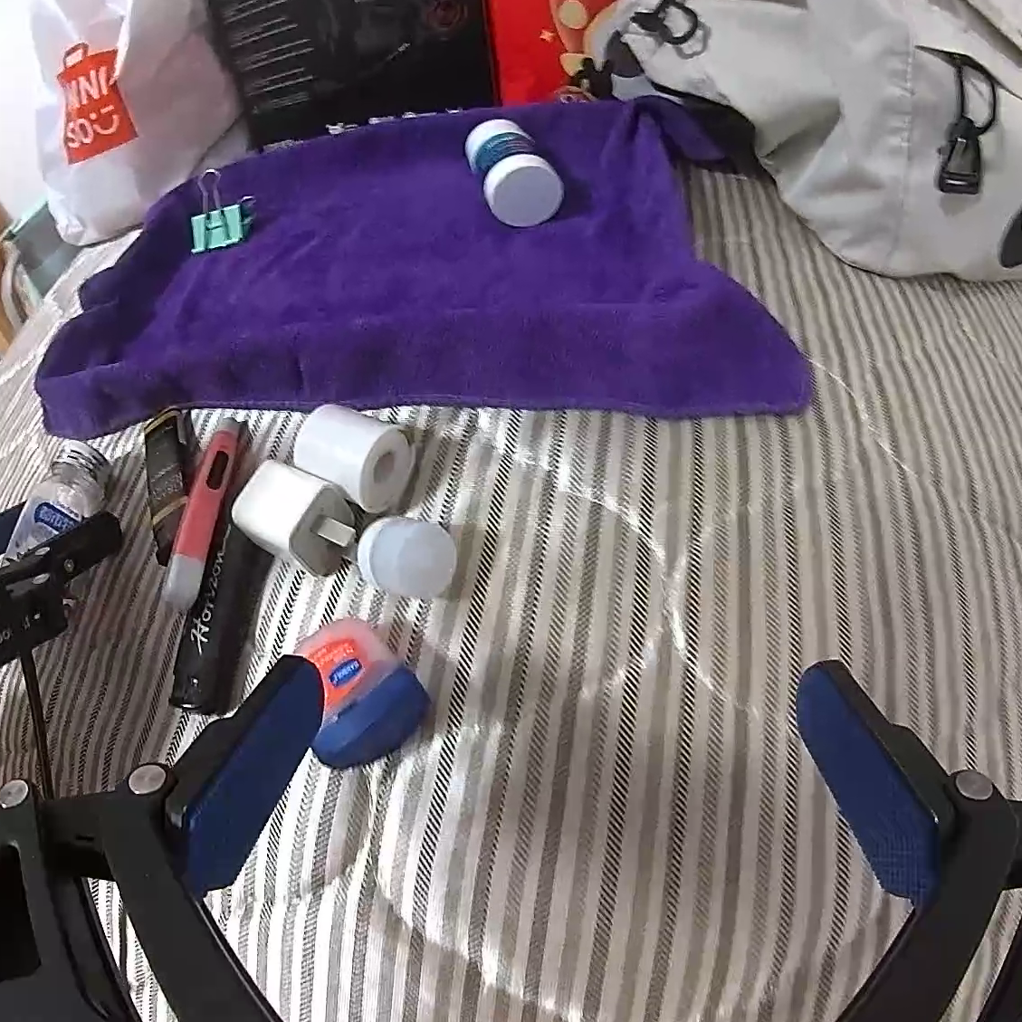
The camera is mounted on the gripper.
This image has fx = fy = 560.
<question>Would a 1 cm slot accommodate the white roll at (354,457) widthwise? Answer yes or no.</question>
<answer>No</answer>
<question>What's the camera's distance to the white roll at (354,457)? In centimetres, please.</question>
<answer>About 16.1 cm</answer>
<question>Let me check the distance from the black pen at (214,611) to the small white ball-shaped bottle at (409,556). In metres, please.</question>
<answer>About 0.075 m</answer>
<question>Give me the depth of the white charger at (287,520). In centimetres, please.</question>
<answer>About 15.3 cm</answer>
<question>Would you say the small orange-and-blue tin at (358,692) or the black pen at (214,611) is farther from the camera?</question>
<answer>The black pen</answer>
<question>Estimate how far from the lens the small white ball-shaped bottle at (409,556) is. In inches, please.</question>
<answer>About 5.8 in</answer>
